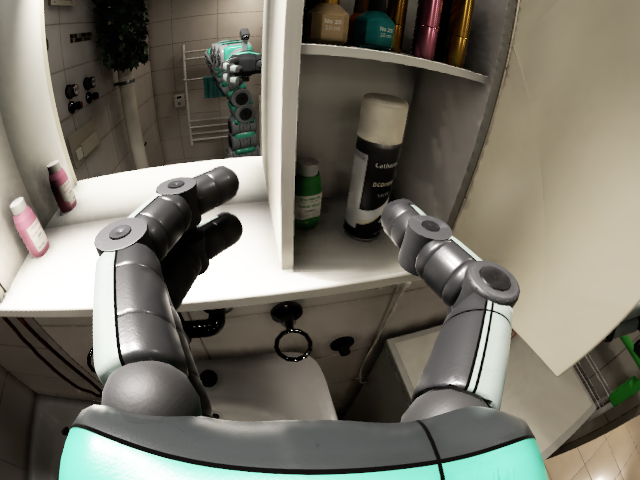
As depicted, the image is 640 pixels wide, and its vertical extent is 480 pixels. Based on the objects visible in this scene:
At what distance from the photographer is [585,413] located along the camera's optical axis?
488mm

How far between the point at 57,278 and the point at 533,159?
515 millimetres

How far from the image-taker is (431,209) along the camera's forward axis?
334 millimetres

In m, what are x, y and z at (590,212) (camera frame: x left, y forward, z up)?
(-0.208, 0.150, 0.021)

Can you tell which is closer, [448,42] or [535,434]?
[448,42]

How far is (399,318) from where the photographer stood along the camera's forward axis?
719mm

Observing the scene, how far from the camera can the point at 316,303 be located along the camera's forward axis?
58.2 cm

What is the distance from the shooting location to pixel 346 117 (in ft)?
1.105

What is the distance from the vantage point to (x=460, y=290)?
8.5 centimetres

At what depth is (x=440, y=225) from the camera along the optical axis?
107mm

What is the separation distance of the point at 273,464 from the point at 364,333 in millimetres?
744

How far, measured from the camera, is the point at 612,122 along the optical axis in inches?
4.46

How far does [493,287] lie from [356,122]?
316 mm

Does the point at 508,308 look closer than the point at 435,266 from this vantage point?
Yes

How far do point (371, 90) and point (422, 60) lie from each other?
14.0cm

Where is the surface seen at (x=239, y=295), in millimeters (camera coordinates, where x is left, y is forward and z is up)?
(77, 264, -53)

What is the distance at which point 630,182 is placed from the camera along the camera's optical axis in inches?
4.44

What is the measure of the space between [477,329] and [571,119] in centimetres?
20.6

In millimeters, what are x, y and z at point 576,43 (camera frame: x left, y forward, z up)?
(-189, 113, 145)

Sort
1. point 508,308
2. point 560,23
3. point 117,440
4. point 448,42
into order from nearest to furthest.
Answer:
point 117,440, point 508,308, point 560,23, point 448,42

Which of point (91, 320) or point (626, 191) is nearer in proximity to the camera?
point (626, 191)

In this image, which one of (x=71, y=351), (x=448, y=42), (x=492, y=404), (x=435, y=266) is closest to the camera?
(x=492, y=404)

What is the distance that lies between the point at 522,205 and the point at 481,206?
0.152ft
